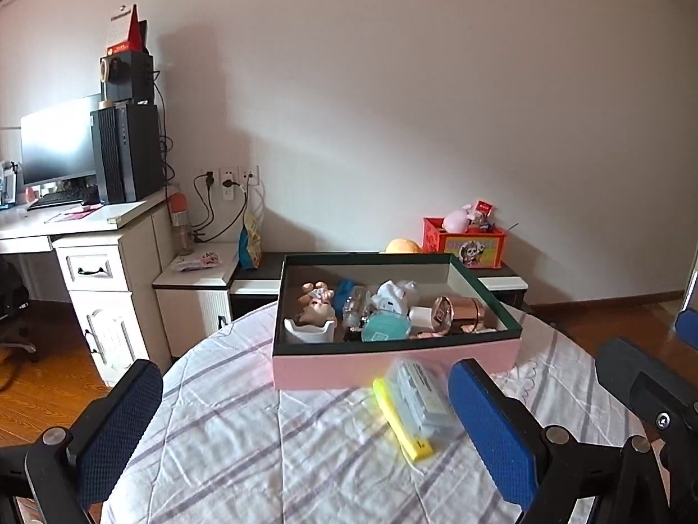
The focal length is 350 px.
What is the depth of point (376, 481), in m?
0.235
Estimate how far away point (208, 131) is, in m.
1.359
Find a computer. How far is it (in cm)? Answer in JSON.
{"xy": [127, 154], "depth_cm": 107.2}
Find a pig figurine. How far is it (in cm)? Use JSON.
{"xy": [317, 305], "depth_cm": 42.5}
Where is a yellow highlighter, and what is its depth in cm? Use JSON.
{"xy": [397, 423], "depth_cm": 28.2}
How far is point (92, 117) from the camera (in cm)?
100.1
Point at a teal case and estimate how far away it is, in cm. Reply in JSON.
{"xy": [386, 329], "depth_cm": 38.1}
